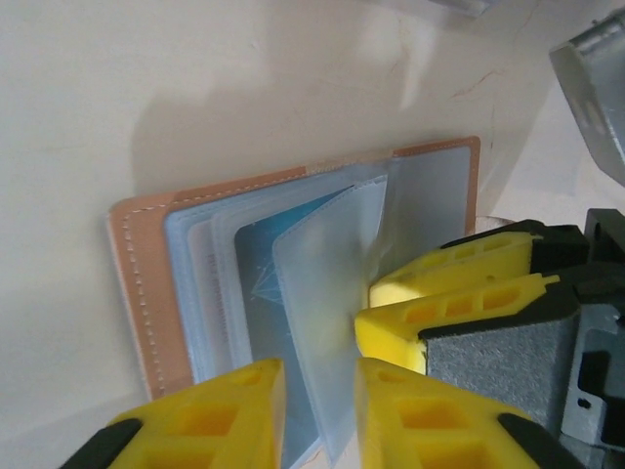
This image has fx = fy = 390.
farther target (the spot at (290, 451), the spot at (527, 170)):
The spot at (527, 170).
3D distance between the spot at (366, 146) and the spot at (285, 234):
4.7cm.
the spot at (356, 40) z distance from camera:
12.6cm.
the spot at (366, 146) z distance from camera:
13.9cm.
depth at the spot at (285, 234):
11.8cm.
